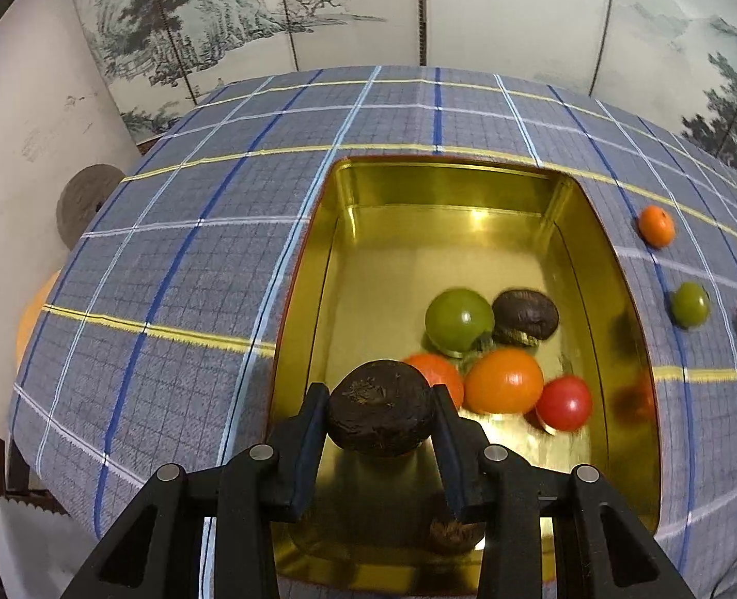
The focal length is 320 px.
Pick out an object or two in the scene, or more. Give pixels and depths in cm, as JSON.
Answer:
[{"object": "tin", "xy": [629, 374], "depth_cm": 12.1}]

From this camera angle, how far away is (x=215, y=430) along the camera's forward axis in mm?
158

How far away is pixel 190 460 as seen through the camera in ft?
0.486

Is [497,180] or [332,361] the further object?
[497,180]

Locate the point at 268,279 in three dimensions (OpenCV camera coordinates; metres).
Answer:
(-0.070, -0.014, 0.212)

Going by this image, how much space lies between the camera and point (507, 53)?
23.33 inches

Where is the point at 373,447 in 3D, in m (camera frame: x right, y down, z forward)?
(0.001, 0.047, 0.094)

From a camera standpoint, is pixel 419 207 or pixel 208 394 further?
pixel 419 207

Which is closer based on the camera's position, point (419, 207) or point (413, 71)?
point (419, 207)

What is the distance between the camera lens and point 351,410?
98 millimetres

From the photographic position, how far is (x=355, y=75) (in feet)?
1.412

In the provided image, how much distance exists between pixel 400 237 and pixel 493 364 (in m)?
0.115

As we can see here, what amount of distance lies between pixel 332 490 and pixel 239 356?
3.86 inches

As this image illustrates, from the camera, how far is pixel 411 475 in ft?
0.455

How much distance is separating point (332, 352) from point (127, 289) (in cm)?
20.6

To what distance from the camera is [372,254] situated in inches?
8.37

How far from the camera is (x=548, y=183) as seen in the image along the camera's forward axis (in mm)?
192

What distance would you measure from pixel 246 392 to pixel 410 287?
0.390 ft
